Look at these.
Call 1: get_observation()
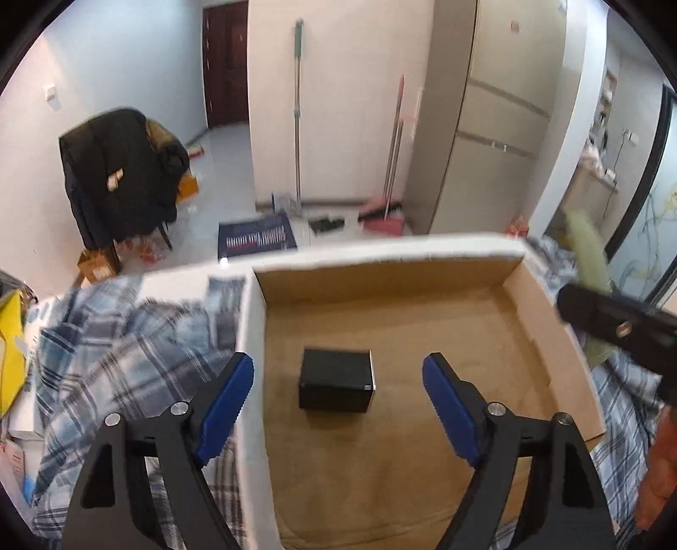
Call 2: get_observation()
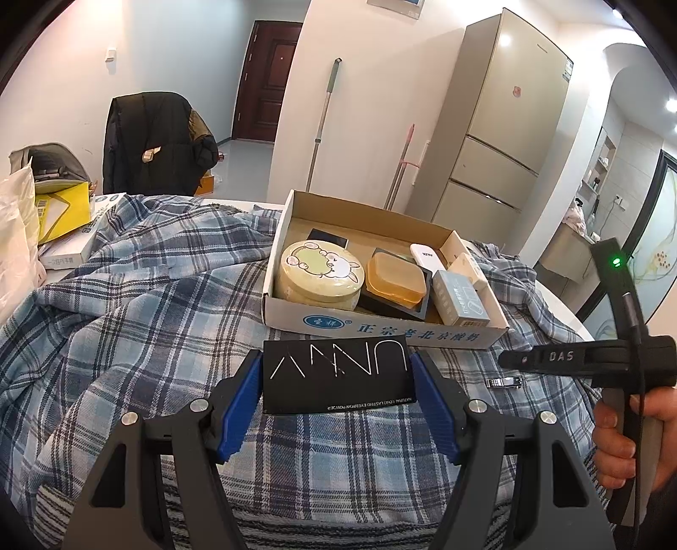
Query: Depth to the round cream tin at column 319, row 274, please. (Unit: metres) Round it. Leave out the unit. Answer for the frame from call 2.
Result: 0.20
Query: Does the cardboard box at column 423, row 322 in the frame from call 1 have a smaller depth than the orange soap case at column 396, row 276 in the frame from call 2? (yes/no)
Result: yes
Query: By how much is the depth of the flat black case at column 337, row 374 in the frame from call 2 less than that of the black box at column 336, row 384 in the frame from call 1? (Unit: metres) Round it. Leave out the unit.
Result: 0.02
